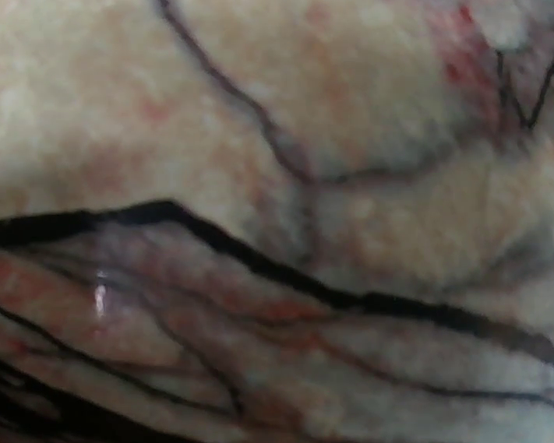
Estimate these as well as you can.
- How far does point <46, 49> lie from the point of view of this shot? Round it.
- 6 cm
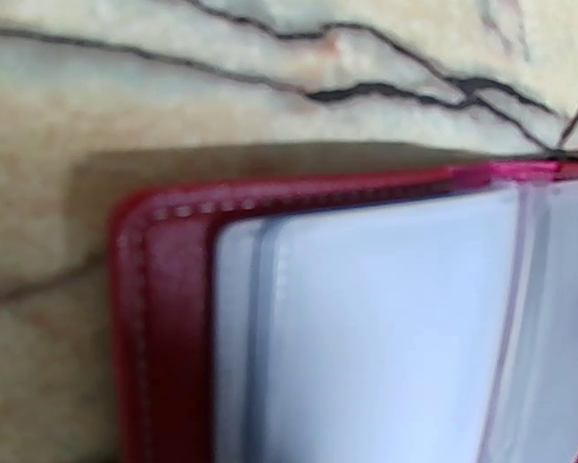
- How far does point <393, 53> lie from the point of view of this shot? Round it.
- 9 cm
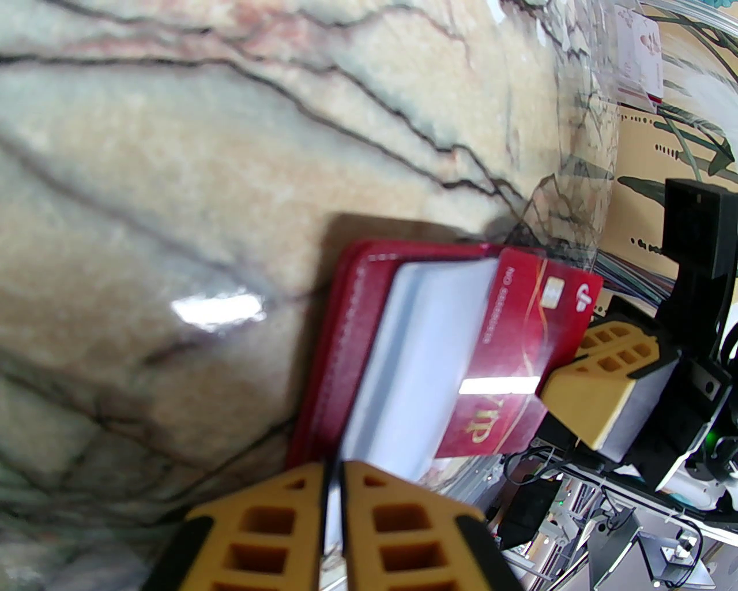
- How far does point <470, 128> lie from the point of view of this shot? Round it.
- 10 cm
